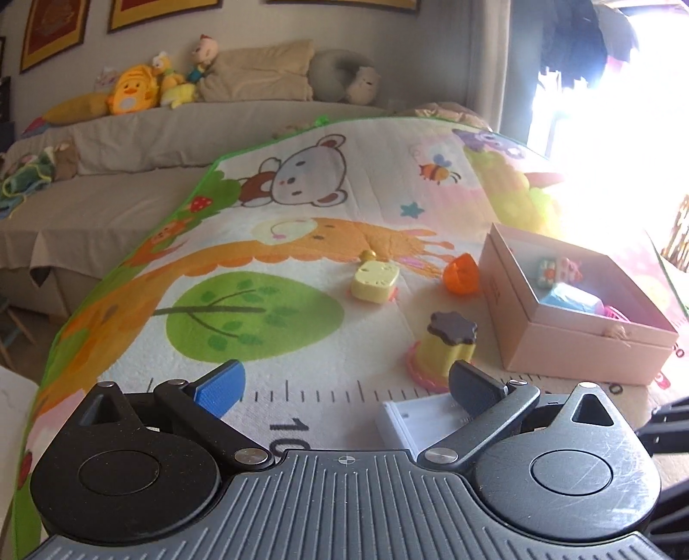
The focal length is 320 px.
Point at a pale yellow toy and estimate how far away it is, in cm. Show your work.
Location: (374, 281)
Edge pixels: (354, 276), (395, 285)
Size in pixels = sqrt((395 - 354)**2 + (285 - 276)**2) = 42 px
Physical size ~ 3.9 cm
Depth = focal length * physical size / size in pixels = 320 * 3.9 / 42 = 29.7 cm
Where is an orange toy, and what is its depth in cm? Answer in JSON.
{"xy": [460, 275], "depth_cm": 34.1}
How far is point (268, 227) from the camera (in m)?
0.462
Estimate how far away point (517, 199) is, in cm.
53.9
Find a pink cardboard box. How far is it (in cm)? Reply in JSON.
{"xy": [541, 339], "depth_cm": 21.8}
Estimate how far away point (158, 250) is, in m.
0.504
